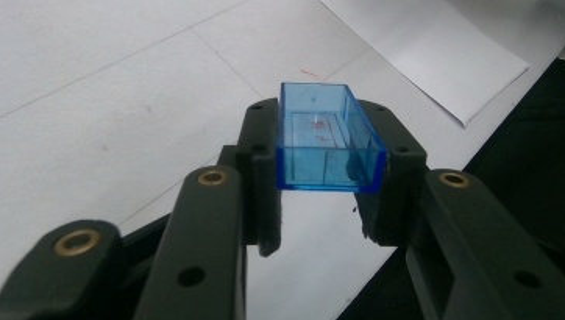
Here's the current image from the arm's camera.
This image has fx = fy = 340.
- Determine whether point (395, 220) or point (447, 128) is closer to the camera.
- Point (395, 220).
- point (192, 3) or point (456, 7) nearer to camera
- Point (192, 3).
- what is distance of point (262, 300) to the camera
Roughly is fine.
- 6 in.
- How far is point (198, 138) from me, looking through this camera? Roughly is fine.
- 8 in.
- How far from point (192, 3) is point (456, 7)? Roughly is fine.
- 9 in.
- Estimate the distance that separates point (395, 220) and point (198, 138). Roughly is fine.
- 5 in.
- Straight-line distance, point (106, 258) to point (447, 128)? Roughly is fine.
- 9 in.
